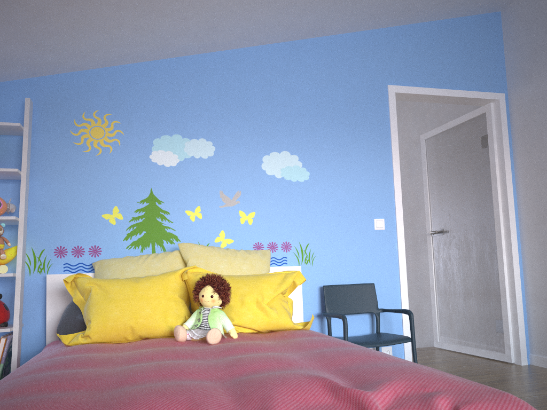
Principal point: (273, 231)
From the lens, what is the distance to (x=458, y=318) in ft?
13.8

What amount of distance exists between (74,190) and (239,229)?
1047mm

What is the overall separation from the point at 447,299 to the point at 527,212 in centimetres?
112

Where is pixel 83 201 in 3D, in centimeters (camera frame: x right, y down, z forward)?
(-117, -18, 290)

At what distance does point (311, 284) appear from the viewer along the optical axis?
322 centimetres

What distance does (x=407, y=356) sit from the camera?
11.0ft

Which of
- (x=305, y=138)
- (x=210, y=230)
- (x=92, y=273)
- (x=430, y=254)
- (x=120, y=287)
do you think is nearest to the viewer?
(x=120, y=287)

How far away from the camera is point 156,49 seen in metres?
2.95

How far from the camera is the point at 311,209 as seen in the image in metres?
3.27

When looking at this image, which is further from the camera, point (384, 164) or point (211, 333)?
point (384, 164)

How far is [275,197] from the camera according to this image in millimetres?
3215

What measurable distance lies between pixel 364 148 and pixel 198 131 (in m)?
1.19

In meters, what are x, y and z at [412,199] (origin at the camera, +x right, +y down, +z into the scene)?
(1.52, -0.35, 5.19)

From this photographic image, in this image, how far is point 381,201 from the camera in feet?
11.2

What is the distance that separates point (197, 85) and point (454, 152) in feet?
7.89

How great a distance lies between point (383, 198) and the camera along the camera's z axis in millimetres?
3422

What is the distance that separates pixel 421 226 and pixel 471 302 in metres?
1.18

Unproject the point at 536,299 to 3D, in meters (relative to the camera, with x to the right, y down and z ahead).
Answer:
(1.97, 0.51, 3.55)

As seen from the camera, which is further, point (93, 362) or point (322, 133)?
point (322, 133)

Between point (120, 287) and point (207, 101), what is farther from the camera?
point (207, 101)

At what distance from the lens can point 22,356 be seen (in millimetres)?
2730

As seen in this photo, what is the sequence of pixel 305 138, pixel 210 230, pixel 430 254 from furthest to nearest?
pixel 430 254
pixel 305 138
pixel 210 230

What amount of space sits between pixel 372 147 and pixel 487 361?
1965 mm
